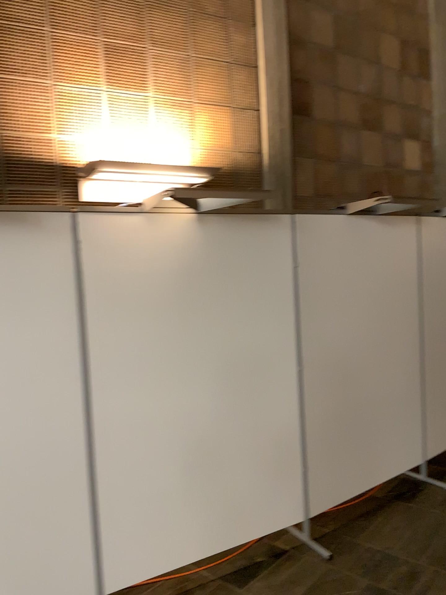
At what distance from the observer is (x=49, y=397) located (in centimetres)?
219

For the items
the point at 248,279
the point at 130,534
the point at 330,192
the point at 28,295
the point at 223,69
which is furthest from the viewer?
the point at 330,192

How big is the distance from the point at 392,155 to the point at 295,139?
1.10m

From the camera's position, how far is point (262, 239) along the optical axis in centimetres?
275

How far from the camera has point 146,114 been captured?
2656 mm

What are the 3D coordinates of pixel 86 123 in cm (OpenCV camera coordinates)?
(-69, -85, 249)

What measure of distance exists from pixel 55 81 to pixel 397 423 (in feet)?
10.0

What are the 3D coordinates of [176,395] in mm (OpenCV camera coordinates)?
(-231, 529, 2510)

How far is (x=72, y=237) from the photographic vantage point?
2225mm

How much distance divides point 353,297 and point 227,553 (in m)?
1.70

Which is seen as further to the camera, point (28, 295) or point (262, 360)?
point (262, 360)

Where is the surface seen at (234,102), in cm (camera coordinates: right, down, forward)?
(7, -112, 294)

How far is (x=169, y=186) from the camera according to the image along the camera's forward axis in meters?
2.63

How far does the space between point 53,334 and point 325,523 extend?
81.1 inches

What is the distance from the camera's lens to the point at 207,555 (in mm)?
2650

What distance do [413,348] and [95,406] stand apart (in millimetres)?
2391

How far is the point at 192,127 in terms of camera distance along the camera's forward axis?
2.80 metres

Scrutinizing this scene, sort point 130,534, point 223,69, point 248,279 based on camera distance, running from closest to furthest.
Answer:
point 130,534
point 248,279
point 223,69

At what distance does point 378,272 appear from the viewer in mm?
3342

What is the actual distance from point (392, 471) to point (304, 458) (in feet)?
3.19

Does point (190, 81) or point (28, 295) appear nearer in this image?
point (28, 295)

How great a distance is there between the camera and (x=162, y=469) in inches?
97.4

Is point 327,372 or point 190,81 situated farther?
point 327,372
